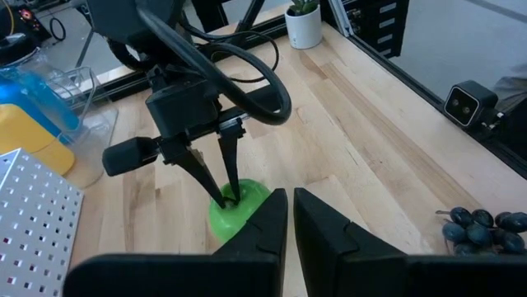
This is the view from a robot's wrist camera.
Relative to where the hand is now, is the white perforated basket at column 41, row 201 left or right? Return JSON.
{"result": "left"}

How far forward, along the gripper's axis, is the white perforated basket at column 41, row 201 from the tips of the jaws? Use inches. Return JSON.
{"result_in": 8.7}

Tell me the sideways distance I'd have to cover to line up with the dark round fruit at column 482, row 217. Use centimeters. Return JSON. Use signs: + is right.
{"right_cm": 20.4}

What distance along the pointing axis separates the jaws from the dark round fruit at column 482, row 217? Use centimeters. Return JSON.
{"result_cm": 12.7}

